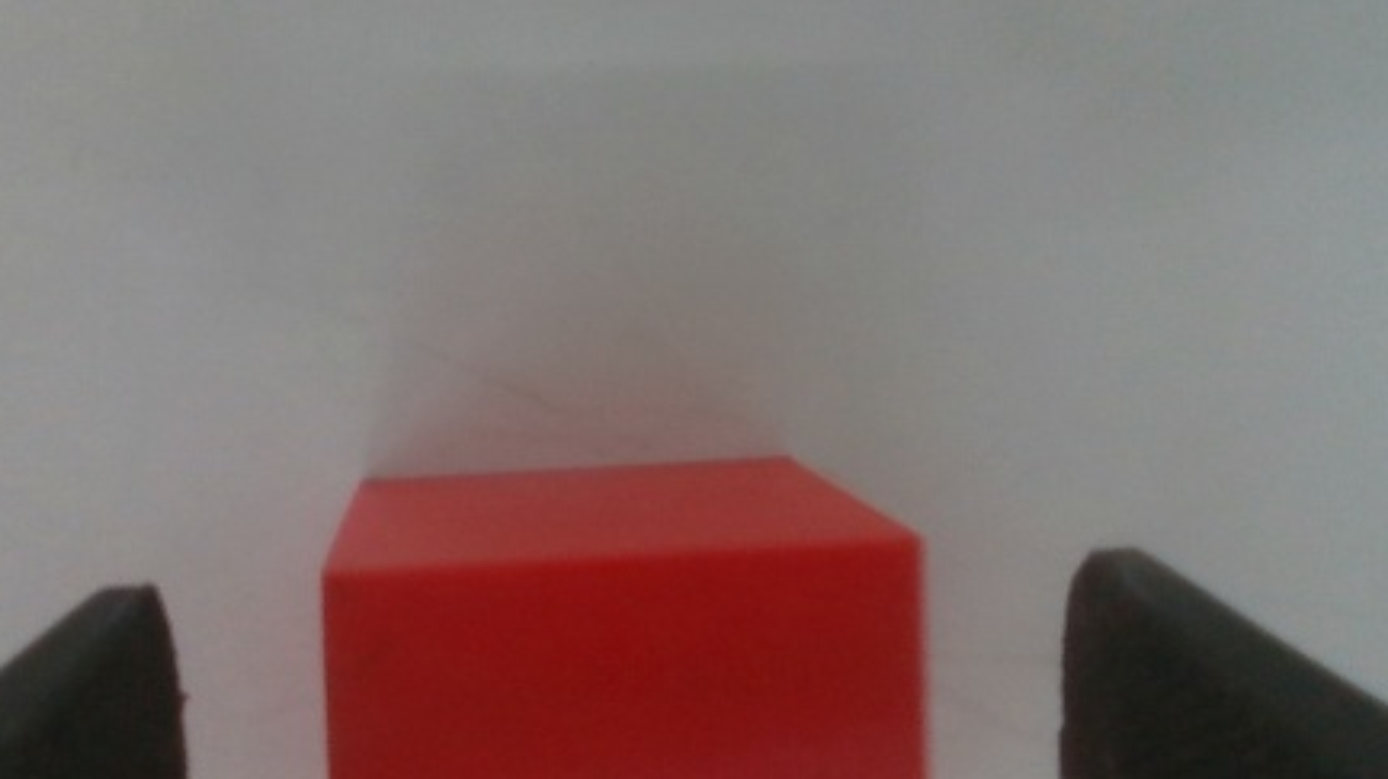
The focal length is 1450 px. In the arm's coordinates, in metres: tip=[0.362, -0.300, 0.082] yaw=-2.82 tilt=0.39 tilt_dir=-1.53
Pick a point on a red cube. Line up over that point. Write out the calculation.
Red cube: pixel (626, 633)
Spot straight below the gripper: (654, 663)
Offset right in the picture ≈ -0.002 m
Offset up in the picture ≈ 0.003 m
Picture right, in the arm's axes = (cos(yaw), sin(yaw)) = (cos(-2.82), sin(-2.82)) = (-0.949, -0.316)
Picture up, in the arm's axes = (-sin(yaw), cos(yaw)) = (0.316, -0.949)
Move = offset right × picture right + offset up × picture up = -0.002 × (-0.949, -0.316) + 0.003 × (0.316, -0.949) = (0.003, -0.002) m
New position = tip + move = (0.362, -0.300) + (0.003, -0.002) = (0.365, -0.302) m
Length of the move = √(0.003² + (-0.002)²) = 0.004 m
Lined up before the move (within 0.02 m)? 0.004 < 0.02, so yes
